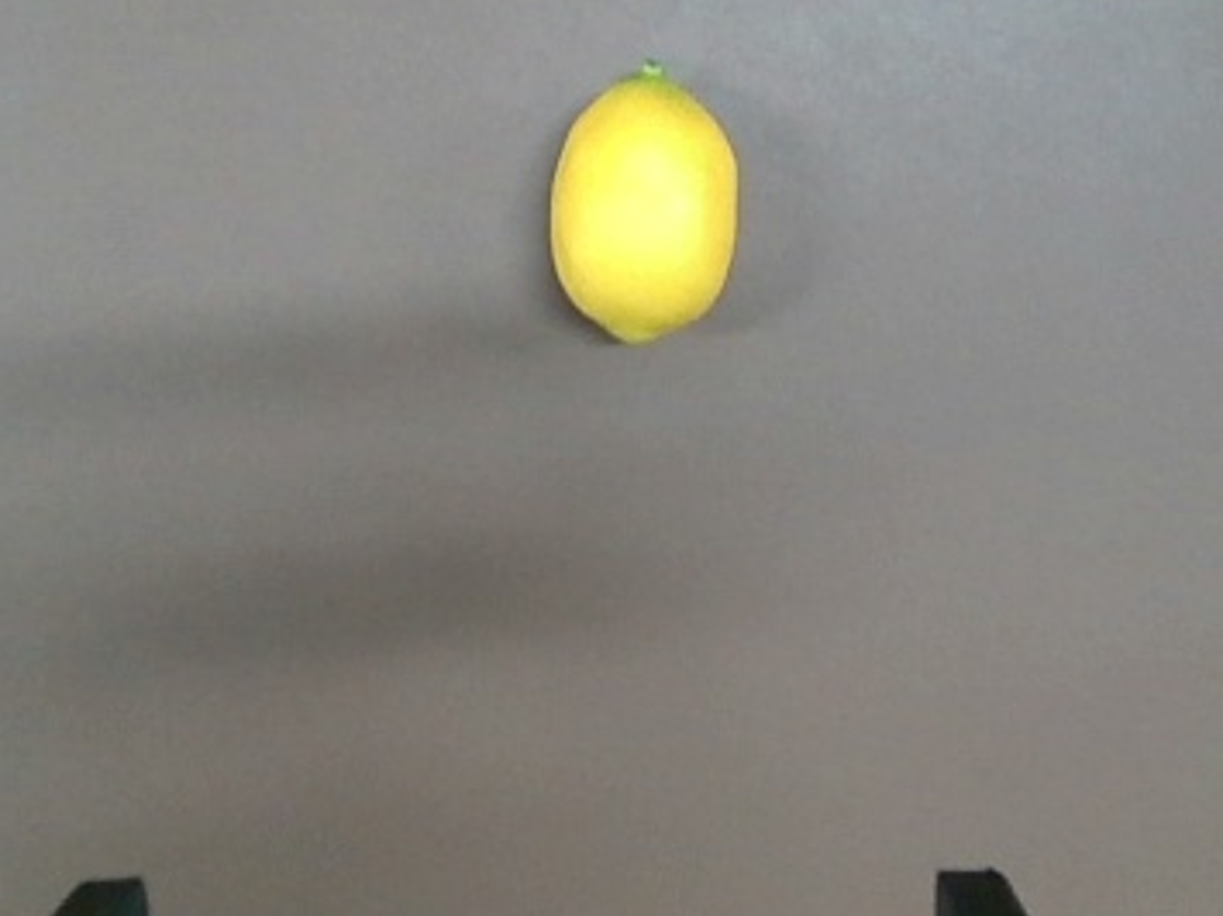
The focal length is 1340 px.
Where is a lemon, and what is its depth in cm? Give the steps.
Pixel: (649, 208)
Edge pixels: (644, 67), (644, 342)
Apparent span = 342 - 67 = 275 px
Real span ≈ 9.1 cm
Depth = focal length · real span / apparent span = 1340 · 9.1 / 275 = 44.3 cm
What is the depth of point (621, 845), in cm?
53.2
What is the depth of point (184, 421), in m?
0.502
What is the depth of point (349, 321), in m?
0.494
